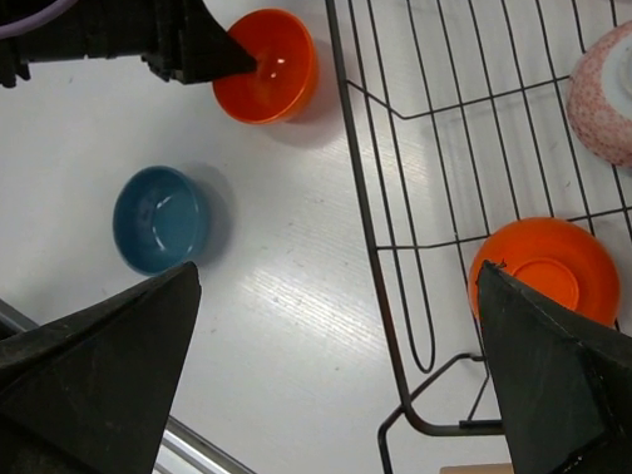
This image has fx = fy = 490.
> I'm trying to tell which is farther from the camera, the point at (484,3) or the point at (55,415).
Probably the point at (484,3).
> How far does the point at (608,396) lie from the point of view of this shot?
The depth is 6.9 cm.
> Can you tell how far the point at (478,210) is from the camera?
About 42.5 cm.
> which of the point at (8,284) and the point at (423,48) does the camera see from farther away
Probably the point at (8,284).
> Give me the depth of the point at (184,123).
Approximately 57.2 cm.
